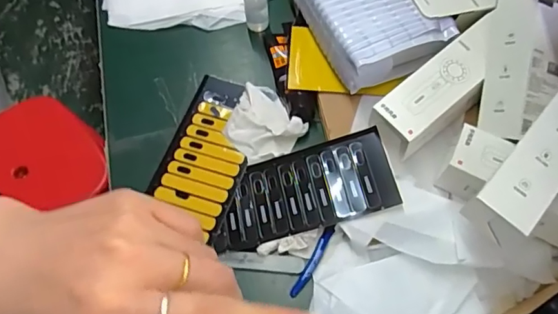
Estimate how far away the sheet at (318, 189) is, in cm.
61.5
